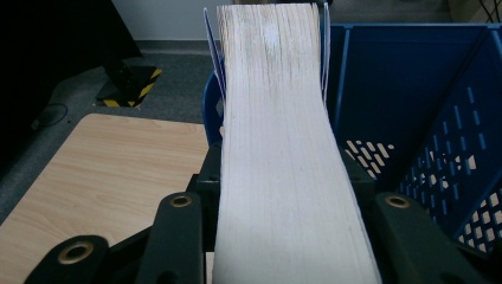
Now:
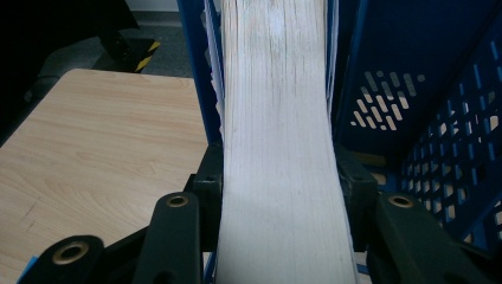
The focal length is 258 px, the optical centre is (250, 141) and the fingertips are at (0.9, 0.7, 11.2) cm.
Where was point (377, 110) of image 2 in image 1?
[362, 158]
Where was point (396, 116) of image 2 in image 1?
[379, 163]
